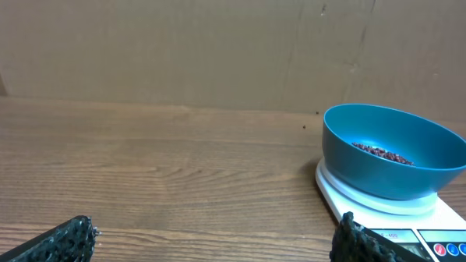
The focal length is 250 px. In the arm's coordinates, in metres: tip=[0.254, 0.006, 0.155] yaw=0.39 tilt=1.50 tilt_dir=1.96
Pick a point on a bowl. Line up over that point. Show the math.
Bowl: pixel (392, 152)
Where the gripper would land: below the picture
Offset right in the picture: about 0.276 m
Offset up in the picture: about 0.258 m
Picture right, in the arm's axes = (cos(yaw), sin(yaw)) = (cos(0.39), sin(0.39)) = (0.925, 0.380)
Picture up, in the arm's axes = (-sin(yaw), cos(yaw)) = (-0.380, 0.925)
Move = offset right * picture right + offset up * picture up = 0.276 * (0.925, 0.380) + 0.258 * (-0.380, 0.925) = (0.157, 0.344) m
Target = tip + move = (0.254, 0.006) + (0.157, 0.344) = (0.411, 0.350) m
Distance to move = sqrt(0.157^2 + 0.344^2) = 0.378 m
Lined up before moving (within 0.02 m)? 0.378 >= 0.02, so no
